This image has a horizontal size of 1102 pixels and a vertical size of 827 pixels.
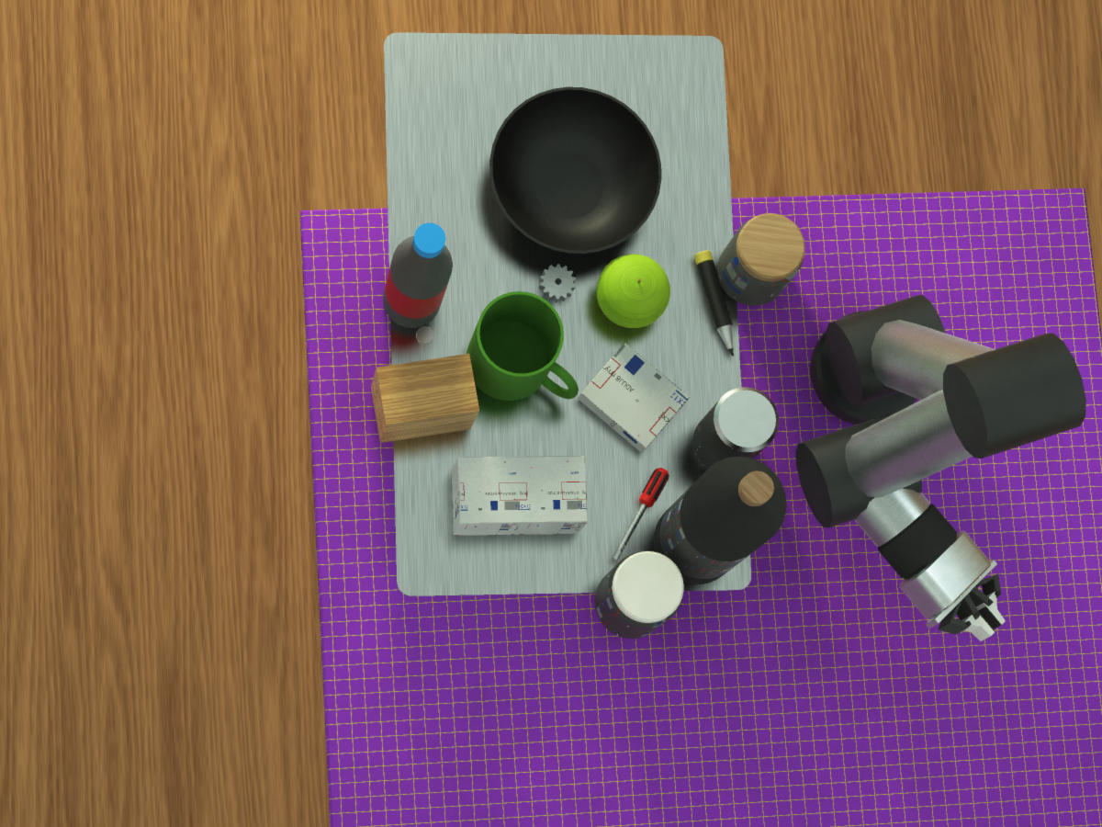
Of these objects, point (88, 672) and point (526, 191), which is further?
point (88, 672)

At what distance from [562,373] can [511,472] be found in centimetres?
11.1

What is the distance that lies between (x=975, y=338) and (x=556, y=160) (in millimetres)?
483

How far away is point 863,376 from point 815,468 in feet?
0.36

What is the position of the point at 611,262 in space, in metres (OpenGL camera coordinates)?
(0.062, 0.155, -2.621)

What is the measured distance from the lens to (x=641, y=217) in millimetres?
2633

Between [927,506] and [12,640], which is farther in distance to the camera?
[12,640]

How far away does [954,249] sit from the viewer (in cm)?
272.1

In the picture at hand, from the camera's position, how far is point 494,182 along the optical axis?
261.2 centimetres

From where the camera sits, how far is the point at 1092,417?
8.860ft

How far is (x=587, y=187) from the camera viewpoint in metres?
2.68

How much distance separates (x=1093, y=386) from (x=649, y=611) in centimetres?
57.8

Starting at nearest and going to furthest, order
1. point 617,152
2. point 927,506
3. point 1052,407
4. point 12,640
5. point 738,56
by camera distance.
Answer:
point 1052,407 < point 927,506 < point 617,152 < point 12,640 < point 738,56

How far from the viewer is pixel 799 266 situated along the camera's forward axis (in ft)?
8.54

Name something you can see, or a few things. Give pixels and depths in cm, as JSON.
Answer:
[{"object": "screwdriver", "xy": [646, 503], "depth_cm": 260.4}, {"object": "bottle", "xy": [721, 519], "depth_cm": 236.1}]

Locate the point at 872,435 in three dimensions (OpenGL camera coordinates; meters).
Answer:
(0.310, -0.021, -2.453)

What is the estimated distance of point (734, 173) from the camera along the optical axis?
144.35 inches

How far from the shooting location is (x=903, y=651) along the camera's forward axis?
2.62 metres
